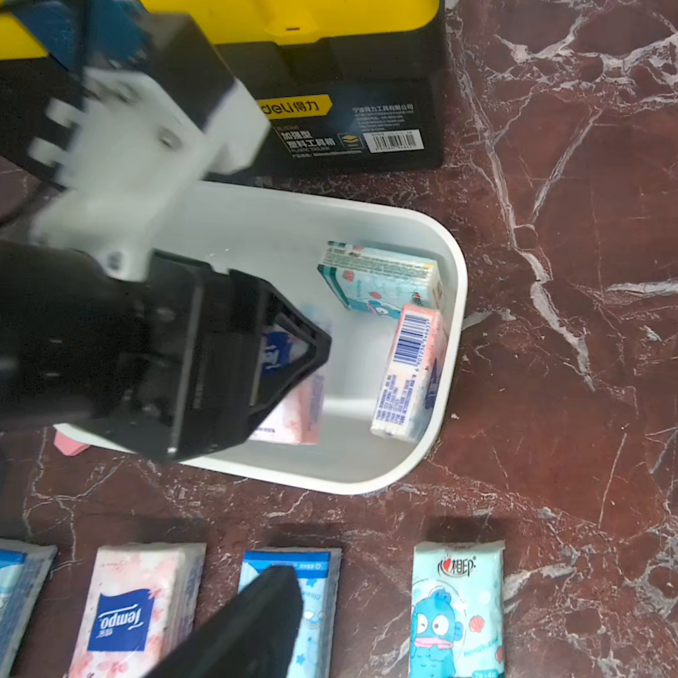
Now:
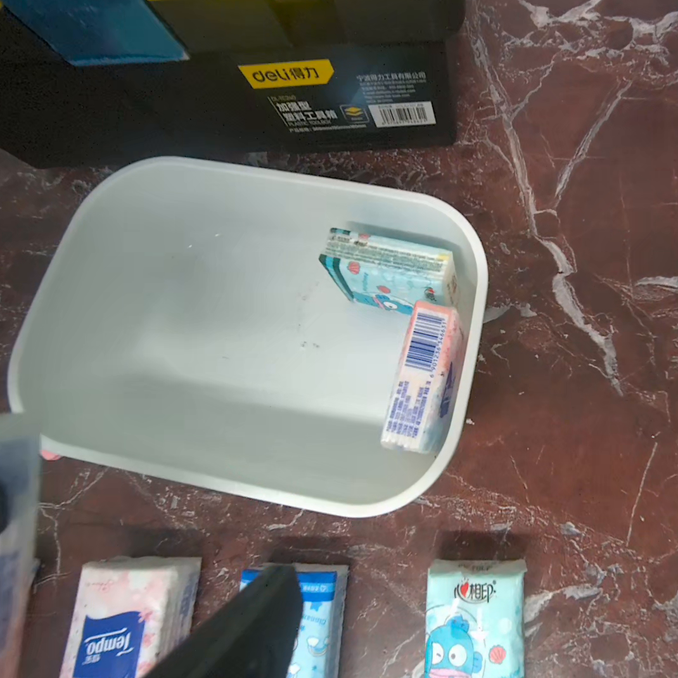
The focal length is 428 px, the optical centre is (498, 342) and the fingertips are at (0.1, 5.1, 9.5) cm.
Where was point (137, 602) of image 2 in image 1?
[148, 580]
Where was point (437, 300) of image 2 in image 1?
[423, 303]
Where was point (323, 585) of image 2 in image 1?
[318, 563]
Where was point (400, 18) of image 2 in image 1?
[388, 60]
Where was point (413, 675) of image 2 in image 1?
[401, 650]
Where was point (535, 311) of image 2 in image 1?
[514, 315]
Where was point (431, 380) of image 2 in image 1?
[416, 374]
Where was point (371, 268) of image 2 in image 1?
[364, 276]
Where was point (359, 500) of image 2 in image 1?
[350, 480]
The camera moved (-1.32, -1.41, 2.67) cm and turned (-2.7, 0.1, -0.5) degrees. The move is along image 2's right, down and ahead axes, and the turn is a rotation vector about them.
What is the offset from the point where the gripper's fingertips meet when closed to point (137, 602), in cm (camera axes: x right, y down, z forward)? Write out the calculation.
Match in image 1: (148, 580)
Lens distortion: small
With the camera's turn undone = (148, 580) rotated by (2.7, -0.1, 0.5) degrees = (153, 552)
Disparity in y = 552 - 602 = -50 px
Pixels from centre = 552 - 342 = 210 px
Depth = (focal length * move down - pixels from centre * move ahead) / disparity = (428 * (-1.41) - 210 * 2.67) / (-50) = (-603.48 - 560.7) / (-50) = -1164.18 / (-50) = 23.3 cm
Right of the camera: about -19.7 cm
Down from the camera: about 13.3 cm
From the fingertips = (right, down, depth) - fingertips = (-19.7, 13.3, 23.3) - (0.1, 5.1, 9.5) = (-19.8, 8.2, 13.8) cm
Between the fingers? no
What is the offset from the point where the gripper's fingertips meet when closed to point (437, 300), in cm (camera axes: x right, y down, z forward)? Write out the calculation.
Match in image 1: (423, 303)
Lens distortion: small
With the camera's turn undone = (423, 303) rotated by (2.7, -0.1, 0.5) degrees = (422, 282)
Disparity in y = 282 - 300 = -18 px
Pixels from centre = 282 - 342 = -60 px
Depth = (focal length * move down - pixels from centre * move ahead) / disparity = (428 * (-1.41) - (-60) * 2.67) / (-18) = (-603.48 - (-160.2)) / (-18) = -443.28 / (-18) = 24.6 cm
Right of the camera = (x - centre x) * depth / focal length = (437 - 498) * 24.6 / 428 = -3.5 cm
Down from the camera = (y - centre y) * depth / focal length = (300 - 342) * 24.6 / 428 = -2.4 cm
From the fingertips = (right, down, depth) - fingertips = (-3.5, -2.4, 24.6) - (0.1, 5.1, 9.5) = (-3.6, -7.5, 15.1) cm
Between the fingers? no
